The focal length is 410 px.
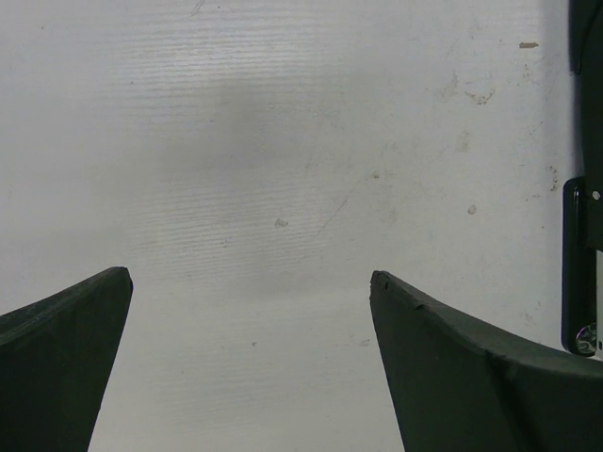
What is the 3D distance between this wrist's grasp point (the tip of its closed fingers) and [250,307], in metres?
0.157

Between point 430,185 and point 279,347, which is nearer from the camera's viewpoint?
point 430,185

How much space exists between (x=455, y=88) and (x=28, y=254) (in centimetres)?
30.6

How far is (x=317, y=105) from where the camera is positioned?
0.263 metres

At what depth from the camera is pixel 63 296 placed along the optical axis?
0.104 meters

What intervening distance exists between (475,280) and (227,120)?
21.9 cm

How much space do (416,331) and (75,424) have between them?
3.64 inches

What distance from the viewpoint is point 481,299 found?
1.077 ft

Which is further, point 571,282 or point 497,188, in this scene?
point 571,282

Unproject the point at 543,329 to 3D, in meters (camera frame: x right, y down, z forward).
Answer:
(0.195, 0.084, 0.347)

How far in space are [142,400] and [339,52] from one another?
29.2 cm

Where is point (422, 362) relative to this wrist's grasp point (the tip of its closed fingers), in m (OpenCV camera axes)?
(0.049, 0.015, -0.045)

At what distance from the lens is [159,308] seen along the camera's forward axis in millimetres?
288

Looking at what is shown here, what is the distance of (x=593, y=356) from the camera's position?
35.0 centimetres

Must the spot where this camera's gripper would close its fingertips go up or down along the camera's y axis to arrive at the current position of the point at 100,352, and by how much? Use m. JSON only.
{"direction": "down", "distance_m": 0.020}

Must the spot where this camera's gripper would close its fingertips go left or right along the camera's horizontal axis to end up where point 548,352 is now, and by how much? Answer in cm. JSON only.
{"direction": "right", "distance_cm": 6.6}

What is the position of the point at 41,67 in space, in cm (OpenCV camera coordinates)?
(-15.5, -9.5, 22.8)

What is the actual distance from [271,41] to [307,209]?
4.28 inches

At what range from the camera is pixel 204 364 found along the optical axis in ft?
1.010

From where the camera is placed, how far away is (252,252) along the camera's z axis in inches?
11.25

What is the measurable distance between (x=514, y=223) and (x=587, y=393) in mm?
287

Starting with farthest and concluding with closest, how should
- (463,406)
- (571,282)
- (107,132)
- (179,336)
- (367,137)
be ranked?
(571,282) > (179,336) > (367,137) > (107,132) > (463,406)

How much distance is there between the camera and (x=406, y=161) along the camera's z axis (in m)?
0.284

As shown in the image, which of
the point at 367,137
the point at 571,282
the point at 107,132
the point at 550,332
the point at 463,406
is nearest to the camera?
the point at 463,406

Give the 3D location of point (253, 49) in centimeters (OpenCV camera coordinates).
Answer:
(-2.9, -10.7, 24.6)

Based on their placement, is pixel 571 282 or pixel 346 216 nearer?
pixel 346 216

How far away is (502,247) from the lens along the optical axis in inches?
12.47
